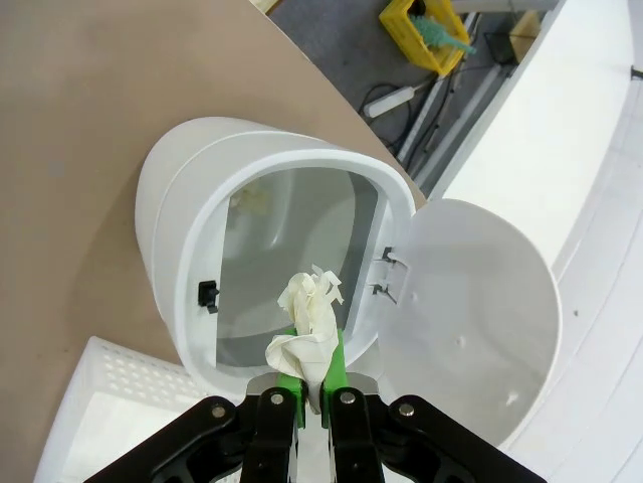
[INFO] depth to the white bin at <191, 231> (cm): 12.6
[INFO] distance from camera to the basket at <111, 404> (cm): 20.1
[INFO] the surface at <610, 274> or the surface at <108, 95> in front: surface at <108, 95>
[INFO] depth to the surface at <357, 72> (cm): 128.8
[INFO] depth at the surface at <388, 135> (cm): 150.3
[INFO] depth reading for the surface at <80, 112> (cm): 18.7
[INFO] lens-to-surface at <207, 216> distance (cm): 12.7
